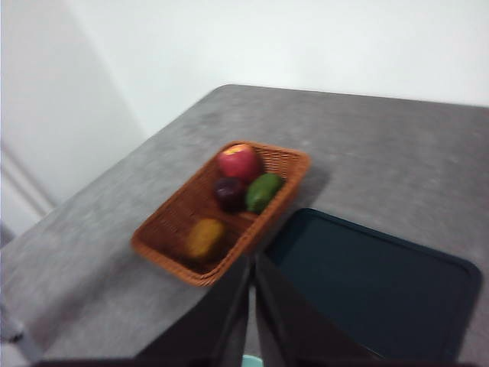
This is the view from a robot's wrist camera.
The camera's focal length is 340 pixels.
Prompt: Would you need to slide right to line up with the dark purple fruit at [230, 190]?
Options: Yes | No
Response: No

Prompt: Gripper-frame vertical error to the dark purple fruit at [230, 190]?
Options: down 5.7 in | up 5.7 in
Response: down 5.7 in

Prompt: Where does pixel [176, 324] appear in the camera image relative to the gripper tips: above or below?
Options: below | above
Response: below

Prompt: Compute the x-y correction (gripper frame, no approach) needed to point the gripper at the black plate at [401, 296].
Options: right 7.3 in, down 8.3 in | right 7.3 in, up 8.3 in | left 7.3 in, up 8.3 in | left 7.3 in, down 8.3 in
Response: right 7.3 in, down 8.3 in

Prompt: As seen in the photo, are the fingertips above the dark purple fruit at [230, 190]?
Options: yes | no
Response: no

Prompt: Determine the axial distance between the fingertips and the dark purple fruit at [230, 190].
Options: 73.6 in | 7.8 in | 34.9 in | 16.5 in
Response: 16.5 in

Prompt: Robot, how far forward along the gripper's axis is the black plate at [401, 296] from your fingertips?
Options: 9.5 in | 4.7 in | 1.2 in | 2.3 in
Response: 9.5 in

